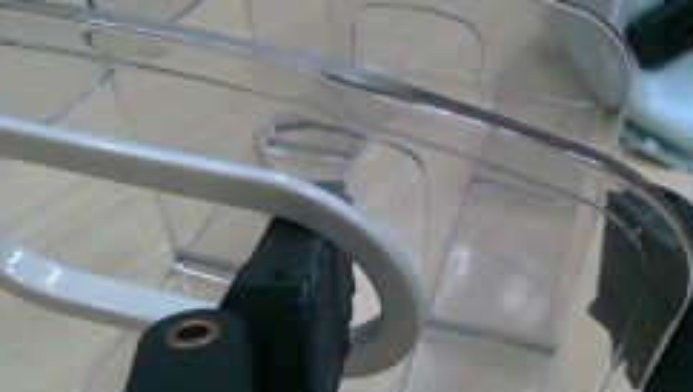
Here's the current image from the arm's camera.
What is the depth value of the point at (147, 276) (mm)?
The point at (147, 276) sits about 246 millimetres away.
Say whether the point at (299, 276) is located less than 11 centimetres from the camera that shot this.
Yes
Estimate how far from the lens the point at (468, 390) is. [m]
About 0.205 metres from the camera.
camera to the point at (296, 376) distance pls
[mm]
77 millimetres, roughly.
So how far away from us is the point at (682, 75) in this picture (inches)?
About 10.8 inches.
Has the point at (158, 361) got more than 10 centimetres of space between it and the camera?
No
